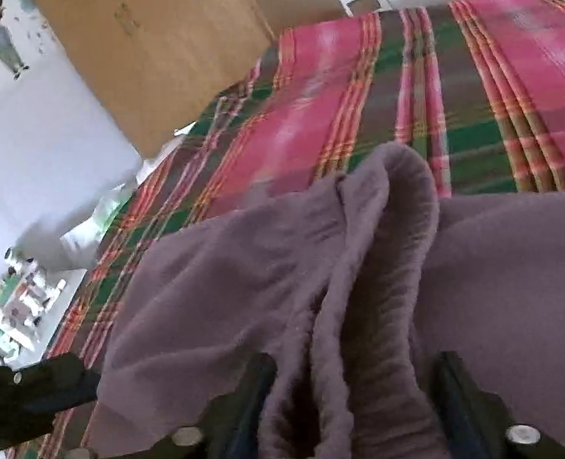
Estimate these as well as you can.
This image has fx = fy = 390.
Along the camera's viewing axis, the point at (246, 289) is 17 centimetres out.
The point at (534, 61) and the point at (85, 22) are 139 centimetres apart.
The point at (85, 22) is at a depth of 110 centimetres.
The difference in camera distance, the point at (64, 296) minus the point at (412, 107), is 55 centimetres.
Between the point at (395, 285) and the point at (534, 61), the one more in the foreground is the point at (395, 285).
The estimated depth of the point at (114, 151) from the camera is 146 centimetres.
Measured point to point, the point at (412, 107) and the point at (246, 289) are 21 centimetres apart.
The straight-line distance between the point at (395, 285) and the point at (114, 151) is 157 centimetres.
